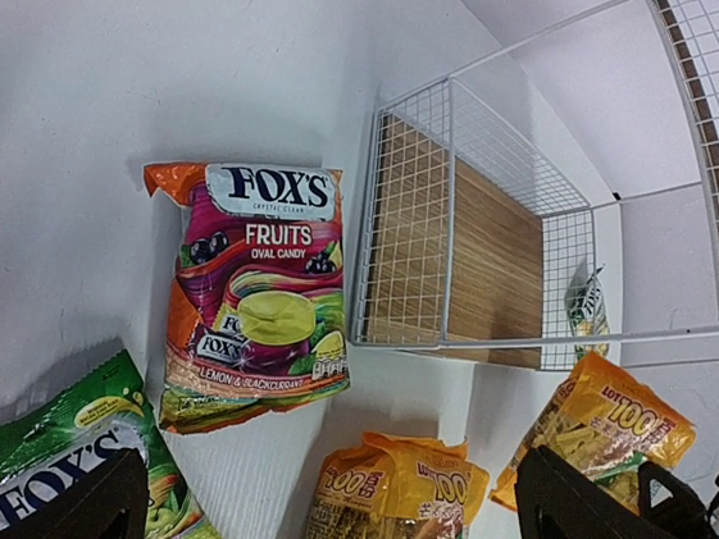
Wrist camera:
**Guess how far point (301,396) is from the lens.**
10 in

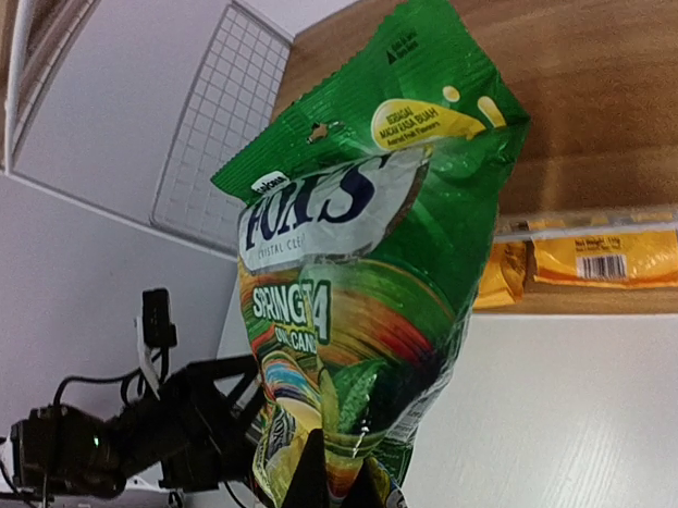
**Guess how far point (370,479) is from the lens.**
3 in

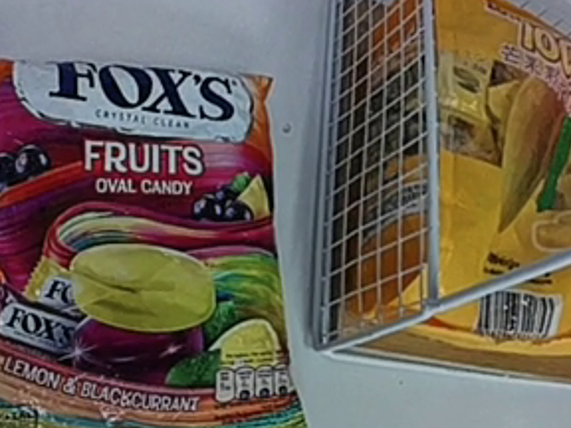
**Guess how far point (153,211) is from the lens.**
9 in

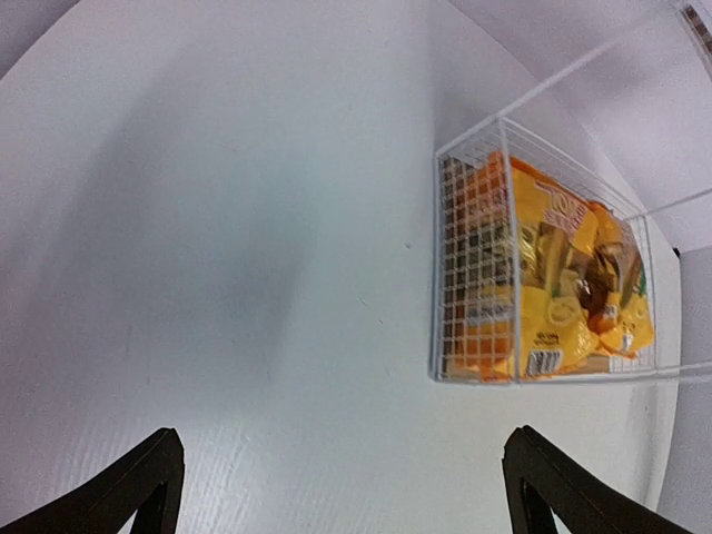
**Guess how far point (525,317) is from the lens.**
9 in

